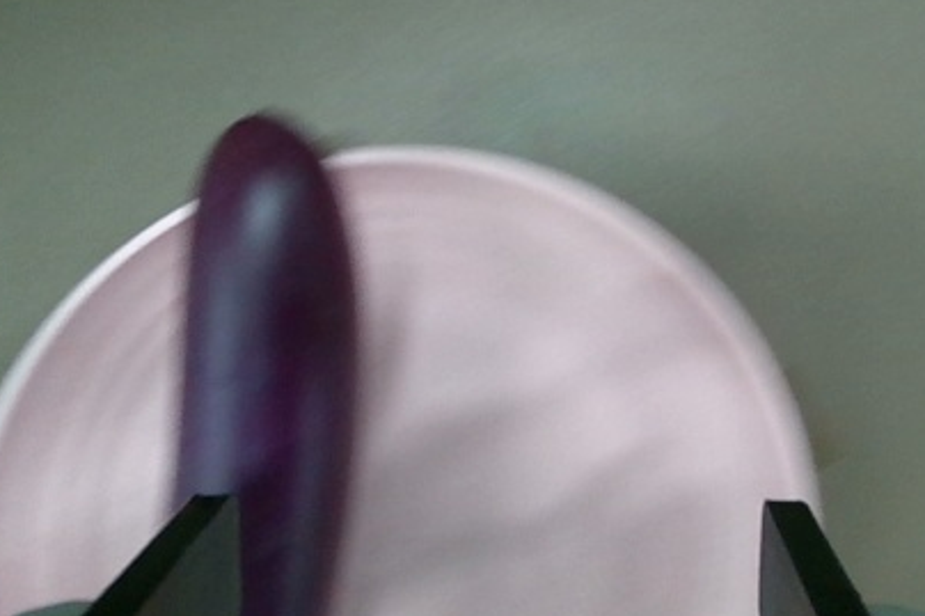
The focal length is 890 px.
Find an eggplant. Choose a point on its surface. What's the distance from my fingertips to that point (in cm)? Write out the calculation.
Where the fingertips would meet: at (503, 517), depth ≈ 16.4 cm
Eggplant: at (269, 376), depth ≈ 17.8 cm
Forward = object depth - fingertip depth = 17.8 - 16.4 = 1.4 cm
Right of the fingertips ≈ -4.8 cm
Down from the fingertips ≈ -2.3 cm
Distance = √(forward² + right² + down²) = √(1.4² + (-4.8)² + (-2.3)²) = 5.5 cm
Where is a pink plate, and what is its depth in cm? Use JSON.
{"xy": [580, 422], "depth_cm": 23.2}
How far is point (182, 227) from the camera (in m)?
0.209
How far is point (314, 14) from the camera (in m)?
0.236
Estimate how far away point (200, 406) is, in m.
0.180
